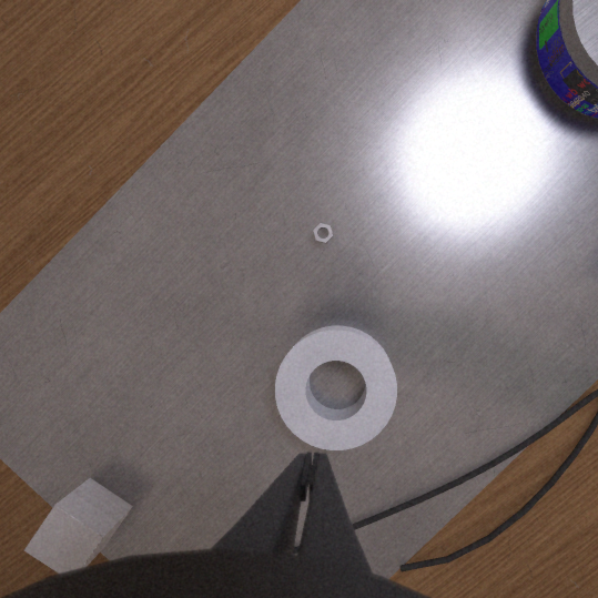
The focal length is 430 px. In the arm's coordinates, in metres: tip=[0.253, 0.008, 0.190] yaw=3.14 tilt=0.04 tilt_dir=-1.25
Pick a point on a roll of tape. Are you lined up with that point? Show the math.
Roll of tape: at (326, 419)
Going straight down, the gripper lands at: (332, 371)
Gap right in the picture ≈ -0.002 m
Gap up in the picture ≈ -0.021 m
Picture right, in the arm's axes = (cos(yaw), sin(yaw)) = (cos(3.14), sin(3.14)) = (-1.000, 0.002)
Picture up, in the arm's axes = (-sin(yaw), cos(yaw)) = (-0.002, -1.000)
Move = gap right × picture right + gap up × picture up = -0.002 × (-1.000, 0.002) + (-0.021) × (-0.002, -1.000) = (0.002, 0.021) m
Goal = tip + move = (0.253, 0.008) + (0.002, 0.021) = (0.255, 0.029) m
Length of the move = √(0.002² + 0.021²) = 0.021 m
Lined up (within 0.02 m)? 0.021 ≥ 0.02, so no
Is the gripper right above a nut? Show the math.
Nut: at (323, 226)
Going straight down, the gripper lands at: (332, 371)
Gap right in the picture ≈ -0.005 m
Gap up in the picture ≈ 0.081 m
Picture right, in the arm's axes = (cos(yaw), sin(yaw)) = (cos(3.14), sin(3.14)) = (-1.000, 0.002)
Picture up, in the arm's axes = (-sin(yaw), cos(yaw)) = (-0.002, -1.000)
Move = gap right × picture right + gap up × picture up = -0.005 × (-1.000, 0.002) + 0.081 × (-0.002, -1.000) = (0.005, -0.081) m
Goal = tip + move = (0.253, 0.008) + (0.005, -0.081) = (0.258, -0.073) m
Length of the move = √(0.005² + (-0.081)²) = 0.081 m
Lined up (within 0.02 m)? 0.081 ≥ 0.02, so no
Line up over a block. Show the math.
Block: at (78, 527)
Going straight down, the gripper lands at: (332, 371)
Gap right in the picture ≈ -0.127 m
Gap up in the picture ≈ -0.074 m
Picture right, in the arm's axes = (cos(yaw), sin(yaw)) = (cos(3.14), sin(3.14)) = (-1.000, 0.002)
Picture up, in the arm's axes = (-sin(yaw), cos(yaw)) = (-0.002, -1.000)
Move = gap right × picture right + gap up × picture up = -0.127 × (-1.000, 0.002) + (-0.074) × (-0.002, -1.000) = (0.127, 0.074) m
Goal = tip + move = (0.253, 0.008) + (0.127, 0.074) = (0.380, 0.082) m
Length of the move = √(0.127² + 0.074²) = 0.147 m
Lined up before the move (within 0.02 m)? 0.147 ≥ 0.02, so no
